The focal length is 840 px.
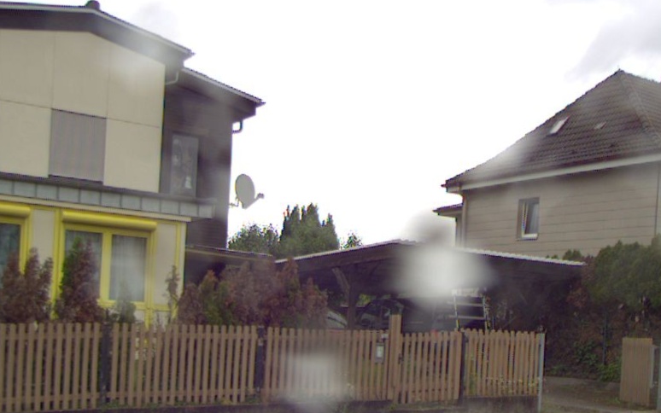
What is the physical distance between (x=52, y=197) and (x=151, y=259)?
2373 mm

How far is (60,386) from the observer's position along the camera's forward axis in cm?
939

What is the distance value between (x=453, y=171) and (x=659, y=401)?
54.7 ft

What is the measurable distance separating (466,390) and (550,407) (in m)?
1.76

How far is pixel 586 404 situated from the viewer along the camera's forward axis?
1407 cm

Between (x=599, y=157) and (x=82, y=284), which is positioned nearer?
(x=82, y=284)

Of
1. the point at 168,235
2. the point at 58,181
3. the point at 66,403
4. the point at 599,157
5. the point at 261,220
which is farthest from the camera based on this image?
the point at 261,220

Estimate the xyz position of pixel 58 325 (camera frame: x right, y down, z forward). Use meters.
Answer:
(-3.32, 1.38, 10.04)

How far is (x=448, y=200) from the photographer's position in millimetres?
37342

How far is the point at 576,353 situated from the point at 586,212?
8014mm

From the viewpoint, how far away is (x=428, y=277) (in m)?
22.3

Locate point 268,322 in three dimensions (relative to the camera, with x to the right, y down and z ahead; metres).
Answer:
(-0.83, 1.50, 11.20)

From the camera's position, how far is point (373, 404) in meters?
11.6

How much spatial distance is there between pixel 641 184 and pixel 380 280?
26.1 feet

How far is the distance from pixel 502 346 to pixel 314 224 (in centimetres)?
1549

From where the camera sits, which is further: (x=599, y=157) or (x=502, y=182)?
(x=502, y=182)

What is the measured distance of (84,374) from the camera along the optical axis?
10.2m

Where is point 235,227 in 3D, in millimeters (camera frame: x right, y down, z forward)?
(-3068, 653, 27006)

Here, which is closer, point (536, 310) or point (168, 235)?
point (168, 235)

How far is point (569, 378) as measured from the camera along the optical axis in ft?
61.9

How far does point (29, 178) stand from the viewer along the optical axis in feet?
53.4

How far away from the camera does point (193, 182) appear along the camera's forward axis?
22045 millimetres

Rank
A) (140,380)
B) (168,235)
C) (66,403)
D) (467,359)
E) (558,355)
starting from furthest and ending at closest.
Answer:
(558,355)
(168,235)
(467,359)
(140,380)
(66,403)
